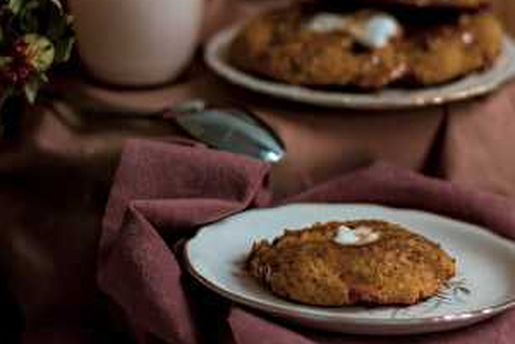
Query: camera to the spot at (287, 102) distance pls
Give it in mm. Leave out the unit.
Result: 992
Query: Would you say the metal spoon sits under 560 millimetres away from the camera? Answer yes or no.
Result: No
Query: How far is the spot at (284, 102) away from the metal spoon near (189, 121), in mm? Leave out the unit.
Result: 65
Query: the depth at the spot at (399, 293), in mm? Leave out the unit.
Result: 792
